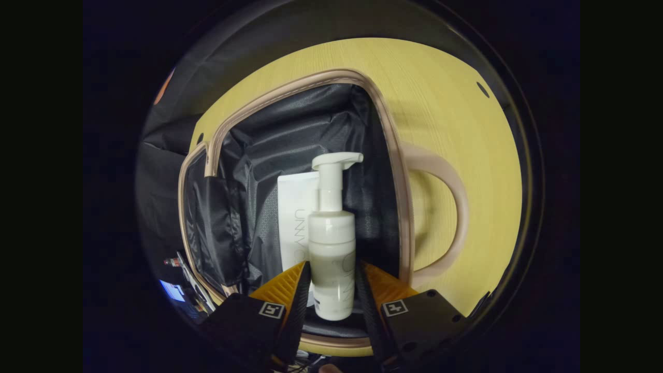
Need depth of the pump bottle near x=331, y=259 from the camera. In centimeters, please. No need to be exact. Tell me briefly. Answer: The distance from the camera to the pump bottle near x=331, y=259 is 12 cm.
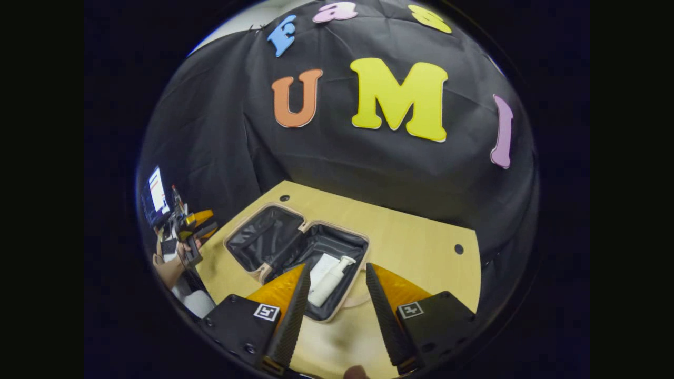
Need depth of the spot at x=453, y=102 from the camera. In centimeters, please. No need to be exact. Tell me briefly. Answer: The distance from the camera to the spot at x=453, y=102 is 37 cm.
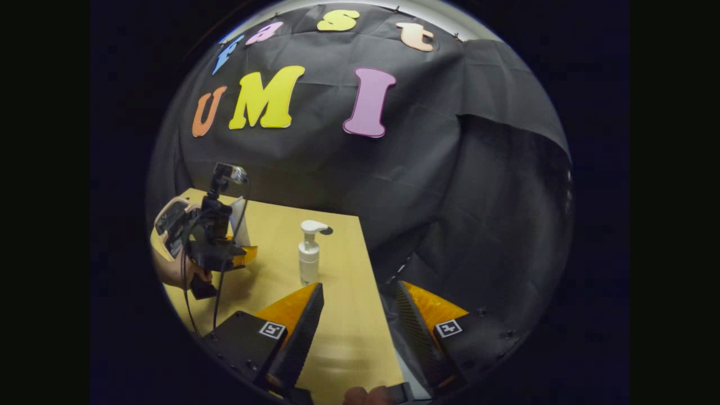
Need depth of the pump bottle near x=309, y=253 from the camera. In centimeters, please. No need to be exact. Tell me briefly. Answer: The distance from the camera to the pump bottle near x=309, y=253 is 36 cm.
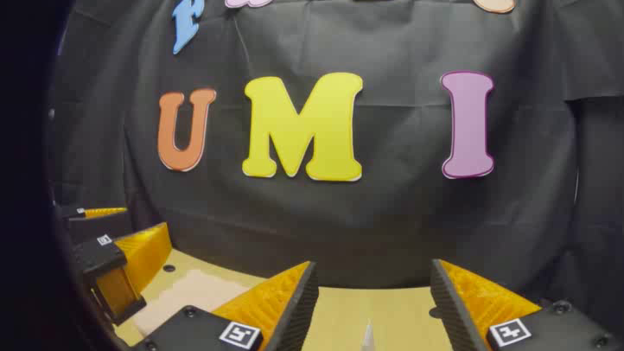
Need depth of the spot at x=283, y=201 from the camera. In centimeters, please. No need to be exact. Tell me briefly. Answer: The distance from the camera to the spot at x=283, y=201 is 81 cm.
